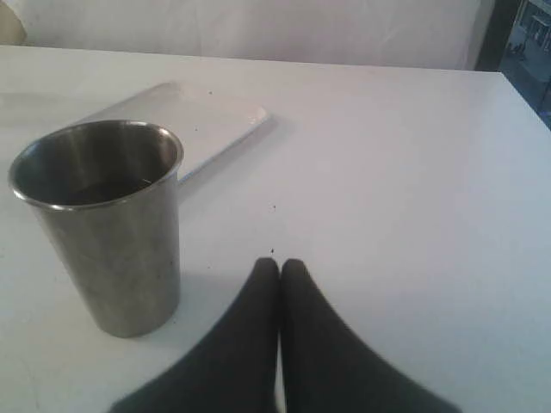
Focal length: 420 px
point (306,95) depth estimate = 0.624 meters
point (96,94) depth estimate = 0.622 meters
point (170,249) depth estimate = 0.268 meters
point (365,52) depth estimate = 0.725 meters
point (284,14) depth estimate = 0.703 meters
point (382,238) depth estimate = 0.370 meters
